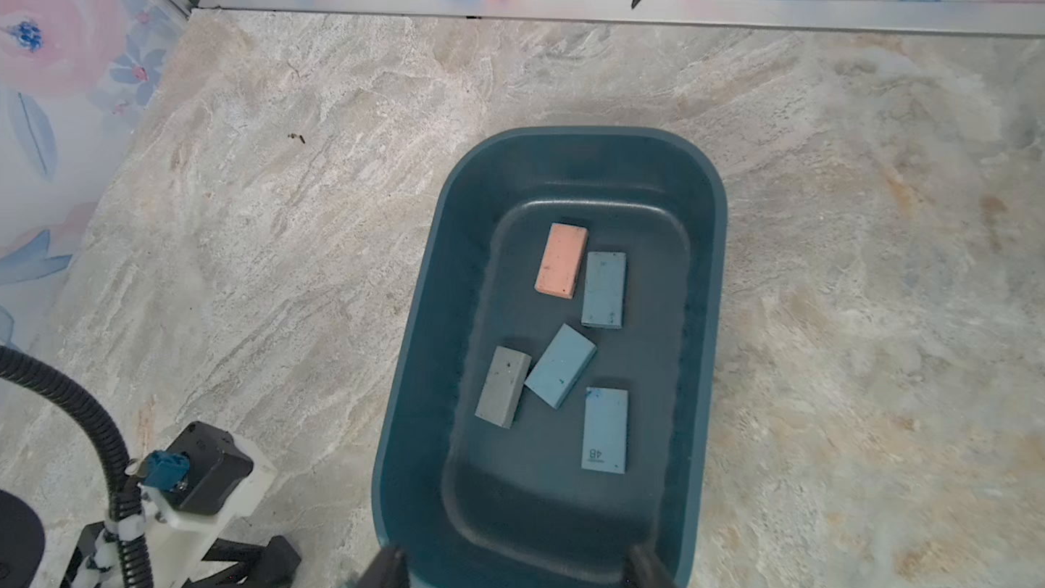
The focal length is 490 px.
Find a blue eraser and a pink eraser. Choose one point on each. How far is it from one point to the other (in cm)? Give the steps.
Blue eraser: at (571, 348), depth: about 30.2 cm
Pink eraser: at (566, 243), depth: about 32.3 cm
Gap across the image: about 6.3 cm
Depth gap = 32.3 - 30.2 = 2.1 cm
Straight-line distance = sqrt(gap across the image^2 + depth gap^2) = sqrt(6.3^2 + 2.1^2) = 6.6 cm
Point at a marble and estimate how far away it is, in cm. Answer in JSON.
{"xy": [972, 557], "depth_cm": 23.2}
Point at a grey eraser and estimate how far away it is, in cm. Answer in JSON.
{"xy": [508, 370], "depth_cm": 30.8}
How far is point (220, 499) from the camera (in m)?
0.240
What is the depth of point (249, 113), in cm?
47.7
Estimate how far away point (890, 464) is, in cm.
25.1
